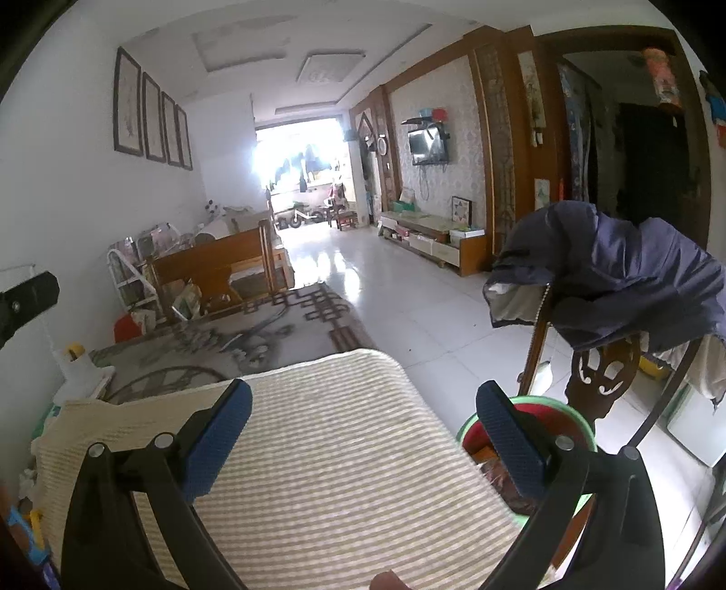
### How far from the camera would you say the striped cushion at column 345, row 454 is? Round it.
It's 30 cm away.

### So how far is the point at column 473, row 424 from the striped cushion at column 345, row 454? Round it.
Somewhere around 22 cm.

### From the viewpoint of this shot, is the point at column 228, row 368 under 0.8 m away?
yes

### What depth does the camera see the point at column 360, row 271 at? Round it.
Close to 297 cm.

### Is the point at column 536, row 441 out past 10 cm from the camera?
no

